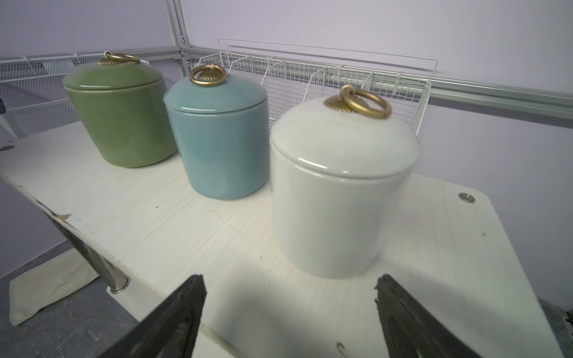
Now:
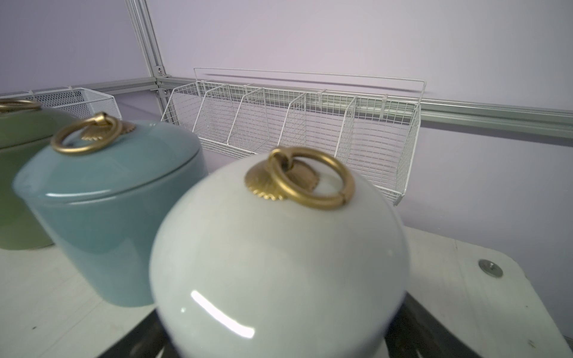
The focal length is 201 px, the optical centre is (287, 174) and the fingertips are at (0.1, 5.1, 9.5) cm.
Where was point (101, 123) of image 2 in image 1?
[212, 69]
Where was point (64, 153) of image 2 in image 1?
[196, 84]
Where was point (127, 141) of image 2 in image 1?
[229, 82]
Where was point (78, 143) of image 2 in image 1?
[202, 79]
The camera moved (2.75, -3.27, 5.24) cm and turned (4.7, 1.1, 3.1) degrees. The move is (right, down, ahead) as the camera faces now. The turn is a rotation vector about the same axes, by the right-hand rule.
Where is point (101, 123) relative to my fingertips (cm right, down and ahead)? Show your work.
Match in image 1: (212, 69)
Lens distortion: small
With the camera's turn undone = (212, 69) rotated by (-4.7, -1.1, -3.1) degrees = (205, 93)
Shift in x = 205 − 101 = 104 px
Pixels from centre = 205 − 287 = -82 px
Depth = (focal length × move right − pixels from centre × move ahead) / shift = (201 × 2.75 − (-82) × 5.24) / 104 = (552.75 − (-429.68)) / 104 = 982.43 / 104 = 9.4 cm
Right of the camera ≈ -8.8 cm
Down from the camera ≈ -2.2 cm
From the fingertips = (right, down, depth) − fingertips = (-8.8, -2.2, 9.4) − (0.1, 5.1, 9.5) = (-8.9, -7.3, -0.1) cm
If I closed now, would that point be between the fingertips? no
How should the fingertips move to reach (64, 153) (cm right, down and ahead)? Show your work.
Match in image 1: (196, 84)
Lens distortion: small
With the camera's turn undone = (196, 84) rotated by (-4.7, -1.1, -3.1) degrees = (190, 107)
Shift in x = 190 − 64 = 126 px
Pixels from centre = 190 − 287 = -97 px
Depth = (focal length × move right − pixels from centre × move ahead) / shift = (201 × 2.75 − (-97) × 5.24) / 126 = (552.75 − (-508.28)) / 126 = 1061.03 / 126 = 8.4 cm
Right of the camera = (x − centre x) × depth / focal length = (64 − 287) × 8.4 / 201 = -9.3 cm
Down from the camera = (y − centre y) × depth / focal length = (153 − 174) × 8.4 / 201 = -0.9 cm
From the fingertips = (right, down, depth) − fingertips = (-9.3, -0.9, 8.4) − (0.1, 5.1, 9.5) = (-9.4, -6.0, -1.1) cm
If I closed now, would that point be between the fingertips? no
